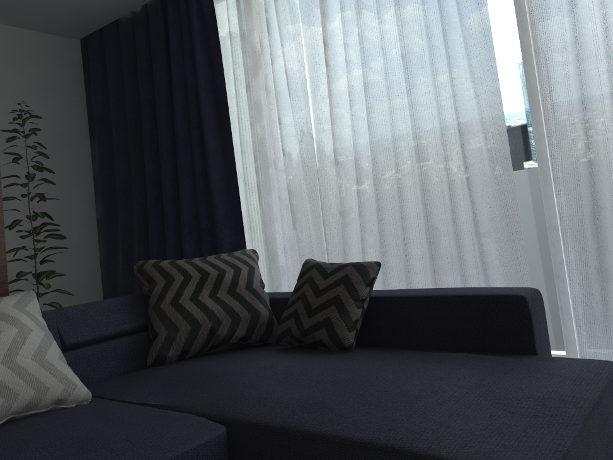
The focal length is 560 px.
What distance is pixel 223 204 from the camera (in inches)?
143

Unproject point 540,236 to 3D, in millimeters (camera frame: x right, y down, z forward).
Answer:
(1090, 30, 2597)

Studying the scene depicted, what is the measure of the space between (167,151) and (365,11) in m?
1.74

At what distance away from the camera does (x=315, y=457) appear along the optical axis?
4.74ft

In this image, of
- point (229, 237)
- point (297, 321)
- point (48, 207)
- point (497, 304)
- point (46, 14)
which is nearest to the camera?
point (497, 304)

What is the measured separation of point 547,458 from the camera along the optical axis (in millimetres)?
1172

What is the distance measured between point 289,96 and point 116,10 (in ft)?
5.53

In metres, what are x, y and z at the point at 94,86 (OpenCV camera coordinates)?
(-1.69, -1.15, 4.37)

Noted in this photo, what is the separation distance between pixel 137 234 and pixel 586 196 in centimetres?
305

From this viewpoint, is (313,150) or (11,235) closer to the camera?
(313,150)

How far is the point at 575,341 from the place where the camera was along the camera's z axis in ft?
8.25

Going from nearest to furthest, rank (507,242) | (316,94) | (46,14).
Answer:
(507,242), (316,94), (46,14)

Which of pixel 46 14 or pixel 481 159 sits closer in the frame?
pixel 481 159

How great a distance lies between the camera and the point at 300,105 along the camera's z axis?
3285mm

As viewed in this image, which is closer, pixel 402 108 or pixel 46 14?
pixel 402 108

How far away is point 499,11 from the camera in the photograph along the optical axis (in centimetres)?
261

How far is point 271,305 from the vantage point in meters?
2.64

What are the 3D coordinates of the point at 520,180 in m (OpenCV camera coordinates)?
(1.02, -0.24, 2.63)

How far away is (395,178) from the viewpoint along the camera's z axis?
291cm

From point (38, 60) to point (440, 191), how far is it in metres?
3.29

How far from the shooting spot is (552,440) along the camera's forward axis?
1.25 metres

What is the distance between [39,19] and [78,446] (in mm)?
3549

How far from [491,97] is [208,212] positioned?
2000mm
